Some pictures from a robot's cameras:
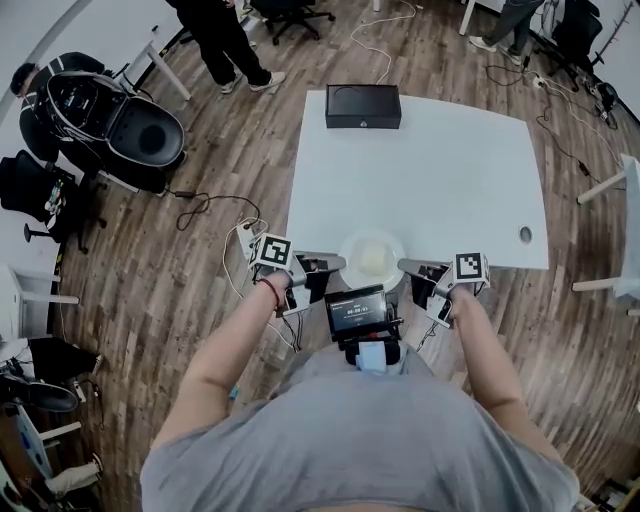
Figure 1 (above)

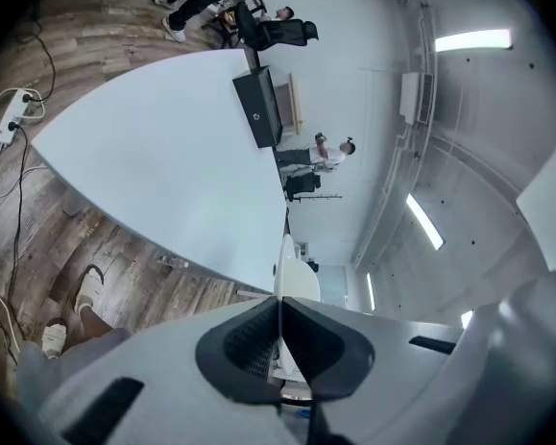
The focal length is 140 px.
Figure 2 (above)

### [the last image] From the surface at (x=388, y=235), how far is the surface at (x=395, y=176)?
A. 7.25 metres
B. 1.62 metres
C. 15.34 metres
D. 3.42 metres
B.

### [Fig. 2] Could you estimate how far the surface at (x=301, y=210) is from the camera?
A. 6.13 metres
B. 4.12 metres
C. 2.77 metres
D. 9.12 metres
B.

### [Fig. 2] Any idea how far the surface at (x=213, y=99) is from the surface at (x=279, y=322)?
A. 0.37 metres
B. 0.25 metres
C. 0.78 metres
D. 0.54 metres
A.

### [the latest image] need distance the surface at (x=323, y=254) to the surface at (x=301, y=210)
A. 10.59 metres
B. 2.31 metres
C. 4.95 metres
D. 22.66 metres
B.

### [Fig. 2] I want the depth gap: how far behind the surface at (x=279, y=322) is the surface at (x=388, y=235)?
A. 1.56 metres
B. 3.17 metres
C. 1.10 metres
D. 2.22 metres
B.

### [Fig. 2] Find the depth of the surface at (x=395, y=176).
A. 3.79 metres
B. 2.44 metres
B.

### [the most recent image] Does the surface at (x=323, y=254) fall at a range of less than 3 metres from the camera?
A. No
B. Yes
A.

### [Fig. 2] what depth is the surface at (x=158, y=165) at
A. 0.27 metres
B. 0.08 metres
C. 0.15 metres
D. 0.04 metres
C.

